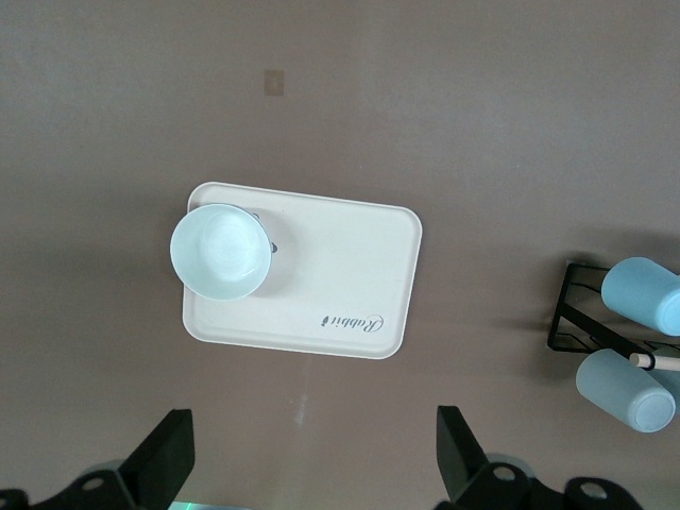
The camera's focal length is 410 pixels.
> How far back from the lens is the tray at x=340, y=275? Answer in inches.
22.3 in.
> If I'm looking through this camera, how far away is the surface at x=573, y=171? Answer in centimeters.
55.1 cm.
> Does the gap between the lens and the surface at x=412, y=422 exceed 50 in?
No.
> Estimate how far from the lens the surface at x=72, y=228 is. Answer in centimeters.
53.3 cm.
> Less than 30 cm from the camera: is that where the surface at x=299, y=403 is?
No.
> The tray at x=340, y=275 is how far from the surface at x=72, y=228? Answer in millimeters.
357 mm.
